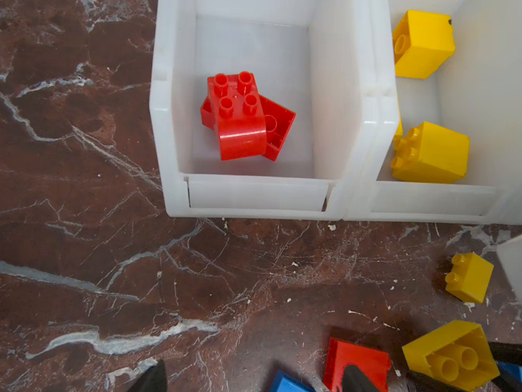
<question>If the column index for the red lego at [344, 353] were accidentally copied from the yellow lego at [452, 354], would it be too small or too large, with columns numbered left to right?</question>
<answer>Too large</answer>
<question>Which way does the red lego at [344, 353] slide in the picture if it's pulled toward the yellow lego at [452, 354], right or left?</question>
<answer>Right</answer>
<question>To measure how far the yellow brick at [467, 281] is from the gripper, holding the tape's zero end at the yellow brick at [467, 281], which way would the tape run as seen from the camera, right or left?</question>
<answer>Left</answer>
